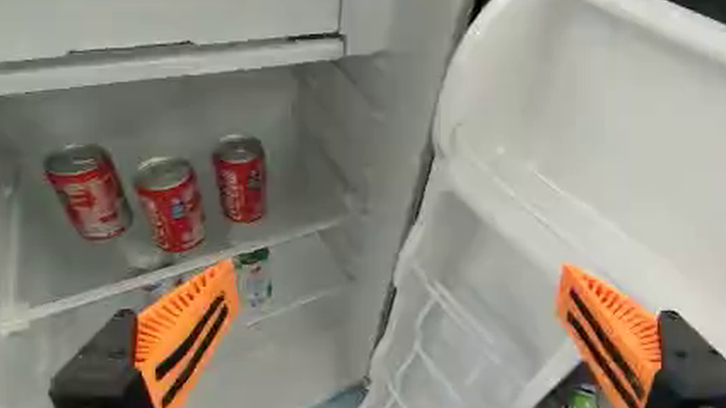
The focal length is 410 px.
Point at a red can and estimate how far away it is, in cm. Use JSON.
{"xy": [238, 157], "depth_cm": 46.4}
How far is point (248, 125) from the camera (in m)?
0.69
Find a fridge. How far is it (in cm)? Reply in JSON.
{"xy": [504, 77], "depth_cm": 28.2}
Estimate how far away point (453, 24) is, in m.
0.33
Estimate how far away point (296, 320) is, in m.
0.78
